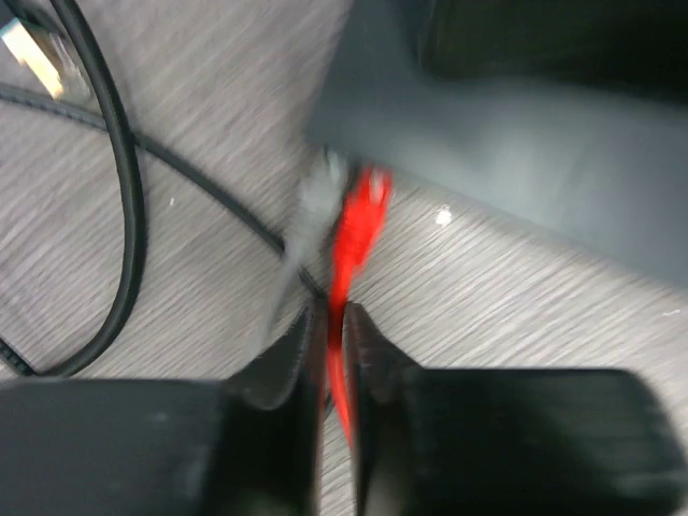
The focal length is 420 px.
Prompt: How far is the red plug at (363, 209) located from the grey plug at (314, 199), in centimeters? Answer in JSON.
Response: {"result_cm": 2}

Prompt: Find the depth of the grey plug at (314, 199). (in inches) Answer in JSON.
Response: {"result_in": 6}

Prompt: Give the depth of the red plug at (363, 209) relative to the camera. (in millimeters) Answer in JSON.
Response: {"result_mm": 141}

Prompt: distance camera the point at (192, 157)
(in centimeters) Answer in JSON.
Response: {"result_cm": 14}

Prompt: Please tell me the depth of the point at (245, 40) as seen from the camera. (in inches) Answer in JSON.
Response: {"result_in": 5}

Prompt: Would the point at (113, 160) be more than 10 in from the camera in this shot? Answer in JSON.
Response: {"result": false}

